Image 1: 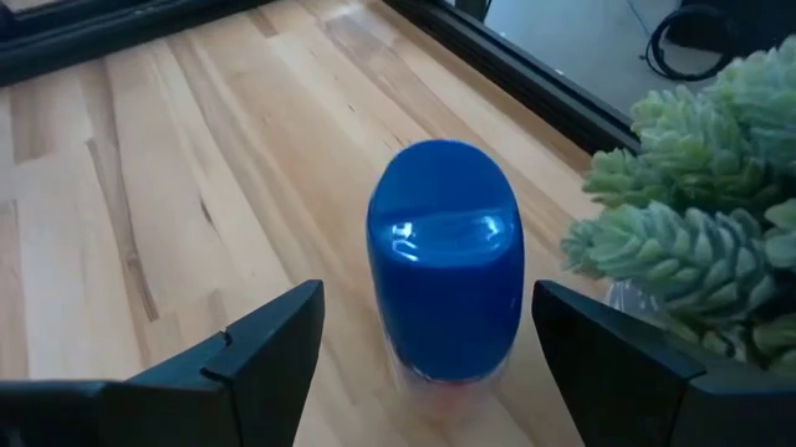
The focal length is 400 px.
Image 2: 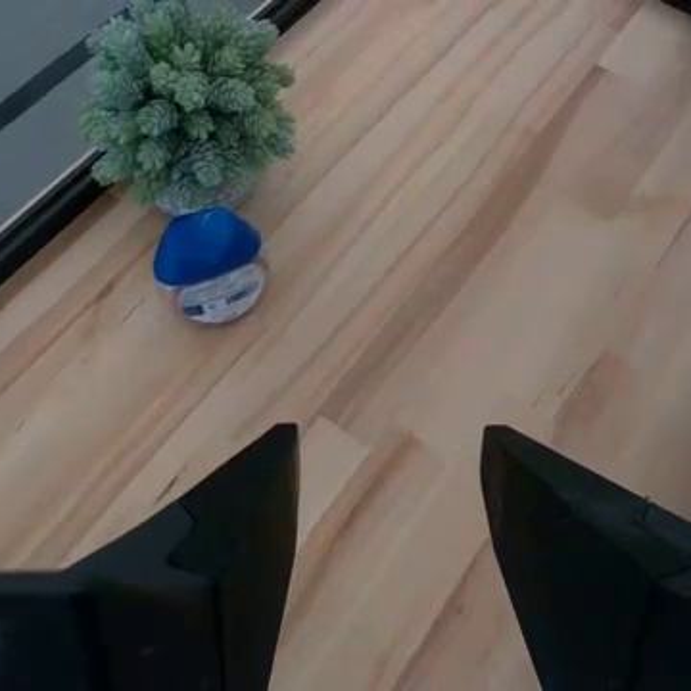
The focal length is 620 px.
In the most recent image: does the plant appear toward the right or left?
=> left
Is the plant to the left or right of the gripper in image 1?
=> right
